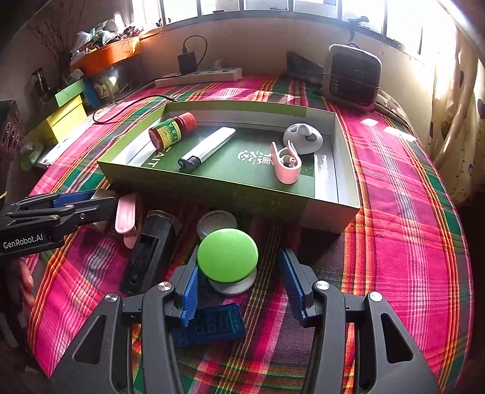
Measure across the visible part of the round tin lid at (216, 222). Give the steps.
True span ≈ 2.7 cm
Edges: (196, 229), (234, 216)
Span in pixels = √((234 - 196)² + (229 - 216)²) = 40 px
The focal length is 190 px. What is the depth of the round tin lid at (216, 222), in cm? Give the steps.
Depth = focal length · true span / span in pixels = 190 · 2.7 / 40 = 12.8 cm
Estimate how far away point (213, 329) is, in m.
0.086
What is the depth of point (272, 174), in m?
0.174
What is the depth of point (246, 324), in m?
0.098
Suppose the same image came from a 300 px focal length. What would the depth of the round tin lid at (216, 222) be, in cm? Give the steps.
Depth = focal length · true span / span in pixels = 300 · 2.7 / 40 = 20.2 cm
